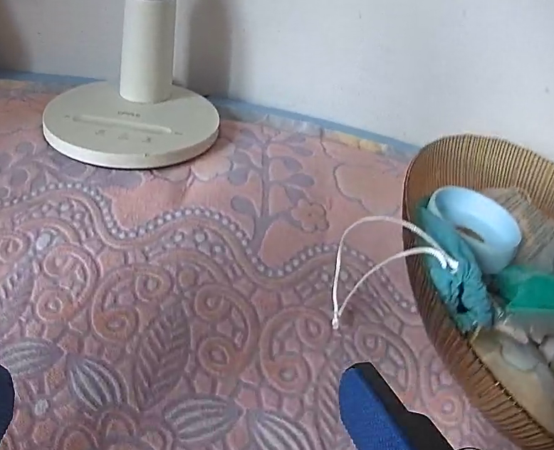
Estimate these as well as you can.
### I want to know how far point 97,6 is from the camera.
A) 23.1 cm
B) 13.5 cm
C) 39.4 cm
C

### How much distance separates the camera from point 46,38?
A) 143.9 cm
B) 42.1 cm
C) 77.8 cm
B

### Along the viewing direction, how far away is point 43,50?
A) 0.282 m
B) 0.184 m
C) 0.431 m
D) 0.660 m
C

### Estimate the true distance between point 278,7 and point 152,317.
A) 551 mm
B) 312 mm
B

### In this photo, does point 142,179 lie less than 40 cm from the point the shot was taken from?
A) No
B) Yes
B

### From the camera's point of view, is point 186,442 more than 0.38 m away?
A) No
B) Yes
A

